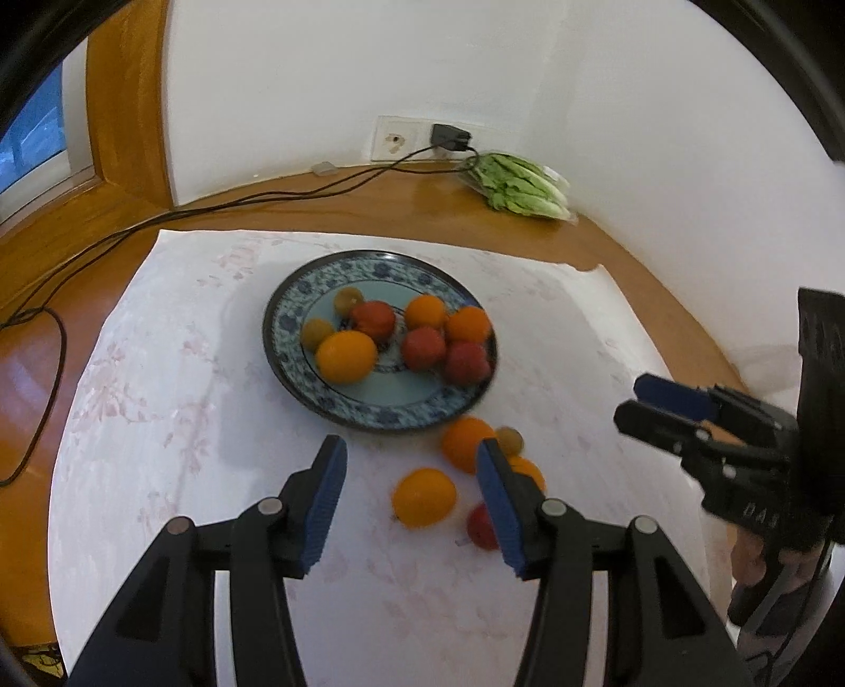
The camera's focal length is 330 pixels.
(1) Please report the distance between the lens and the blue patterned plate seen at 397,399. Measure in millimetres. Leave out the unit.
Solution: 216
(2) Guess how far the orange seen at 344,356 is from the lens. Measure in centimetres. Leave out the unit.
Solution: 19.4
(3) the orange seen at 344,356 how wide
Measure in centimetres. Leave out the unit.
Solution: 3.8
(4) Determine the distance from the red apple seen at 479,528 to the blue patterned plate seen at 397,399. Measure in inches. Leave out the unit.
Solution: 3.9
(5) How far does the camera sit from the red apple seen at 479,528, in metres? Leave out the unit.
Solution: 0.159
